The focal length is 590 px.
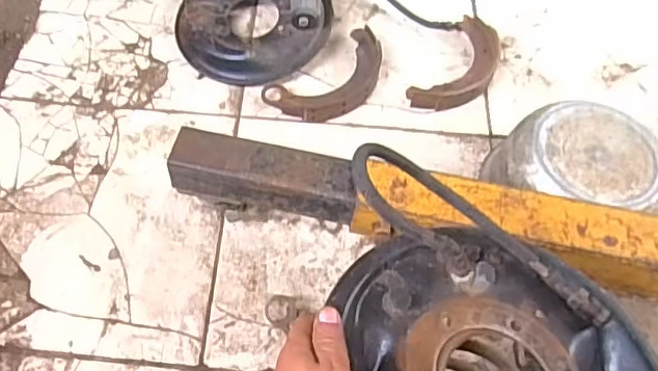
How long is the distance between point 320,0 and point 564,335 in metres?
0.691

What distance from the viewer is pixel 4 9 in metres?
1.013

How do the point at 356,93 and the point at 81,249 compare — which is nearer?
the point at 81,249

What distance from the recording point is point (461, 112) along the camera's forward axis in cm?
99.1

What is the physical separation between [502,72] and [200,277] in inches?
24.13

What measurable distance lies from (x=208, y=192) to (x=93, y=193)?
22.4 cm

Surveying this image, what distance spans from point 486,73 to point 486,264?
22.06 inches

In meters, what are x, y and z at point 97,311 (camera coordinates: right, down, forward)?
(-0.311, 0.168, 0.770)

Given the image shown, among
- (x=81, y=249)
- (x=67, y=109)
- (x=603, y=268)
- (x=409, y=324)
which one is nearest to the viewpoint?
(x=409, y=324)

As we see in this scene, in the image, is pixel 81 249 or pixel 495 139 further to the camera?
pixel 495 139

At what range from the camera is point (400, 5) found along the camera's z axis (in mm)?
1105

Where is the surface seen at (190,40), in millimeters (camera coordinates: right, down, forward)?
(-239, -250, 997)

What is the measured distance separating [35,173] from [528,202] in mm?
696

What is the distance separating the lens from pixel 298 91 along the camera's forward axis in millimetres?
974

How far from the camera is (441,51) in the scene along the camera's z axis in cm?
105.2

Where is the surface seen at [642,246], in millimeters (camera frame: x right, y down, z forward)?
(347, 68, 709)

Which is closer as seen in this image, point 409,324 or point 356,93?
point 409,324

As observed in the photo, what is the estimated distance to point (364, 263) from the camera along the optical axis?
0.509 metres

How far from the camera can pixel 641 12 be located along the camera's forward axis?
1147 millimetres

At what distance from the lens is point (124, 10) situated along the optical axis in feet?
3.440

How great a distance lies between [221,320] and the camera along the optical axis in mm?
782

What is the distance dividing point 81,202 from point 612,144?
0.745m

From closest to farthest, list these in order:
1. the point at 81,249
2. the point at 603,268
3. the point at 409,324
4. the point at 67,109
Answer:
1. the point at 409,324
2. the point at 603,268
3. the point at 81,249
4. the point at 67,109
